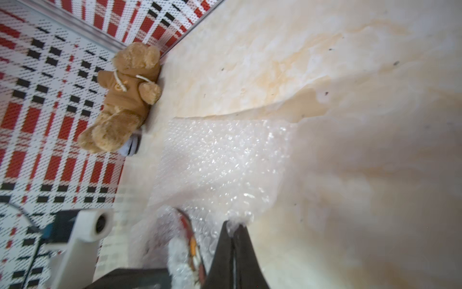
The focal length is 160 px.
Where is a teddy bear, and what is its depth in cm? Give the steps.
Position in the image: (133, 92)
Opposite edges: (108, 151), (142, 43)
Span in pixels = sqrt((142 - 108)**2 + (151 - 43)**2) = 113 px
Physical span ~ 28.4 cm
Depth = focal length * physical span / span in pixels = 160 * 28.4 / 113 = 40.2 cm
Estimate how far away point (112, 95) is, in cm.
43.2
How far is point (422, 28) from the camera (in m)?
0.093
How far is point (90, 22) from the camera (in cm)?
49.3
